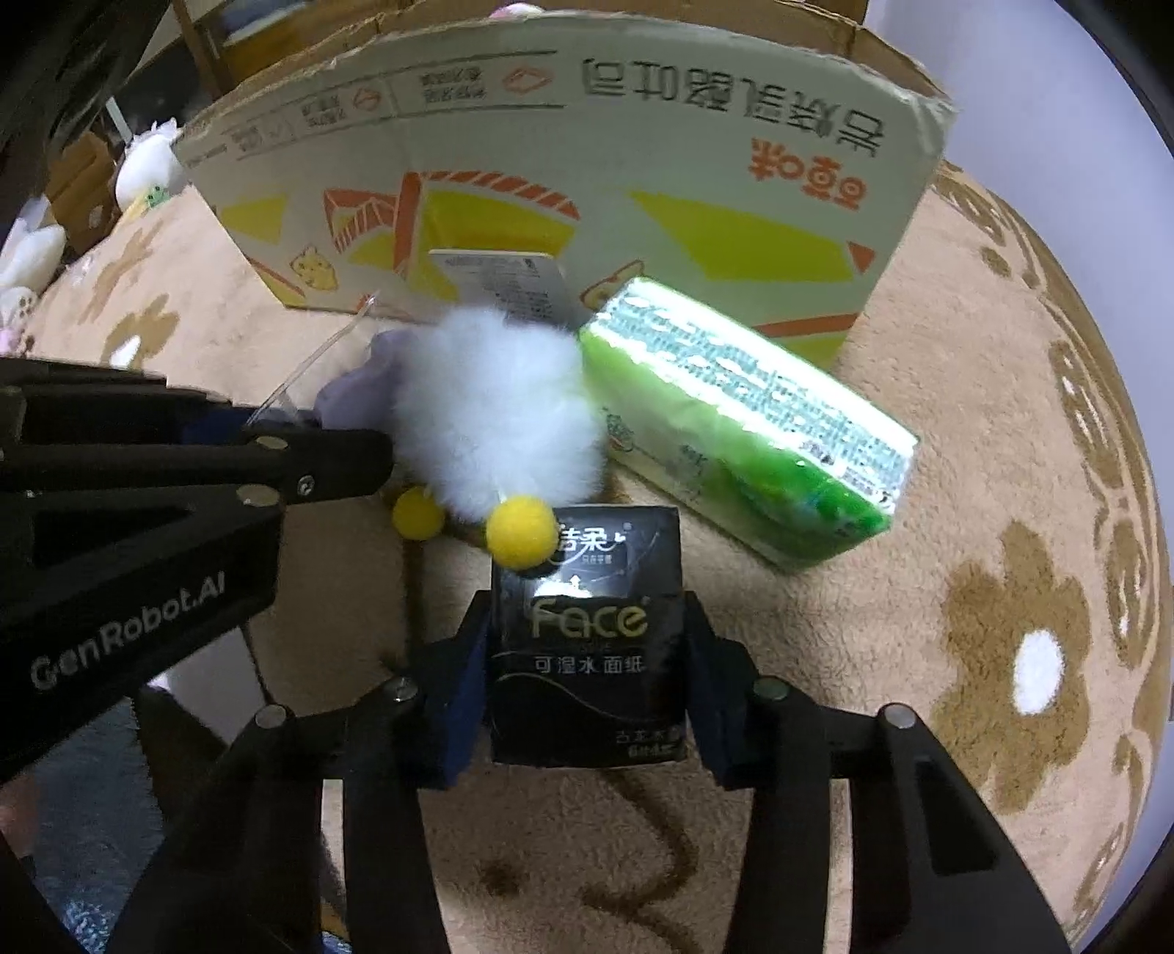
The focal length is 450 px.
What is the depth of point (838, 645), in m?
0.114
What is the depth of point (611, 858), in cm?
9.9
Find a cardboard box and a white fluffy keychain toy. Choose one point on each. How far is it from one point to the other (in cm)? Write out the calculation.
Cardboard box: pixel (752, 173), depth ≈ 6.9 cm
White fluffy keychain toy: pixel (499, 435), depth ≈ 10.1 cm
Offset in the image plane ≈ 7.2 cm
Depth offset = 10.1 − 6.9 = 3.2 cm
Total distance = √(offset in the image plane² + depth offset²) = √(7.2² + 3.2²) = 7.9 cm
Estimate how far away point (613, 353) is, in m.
0.090
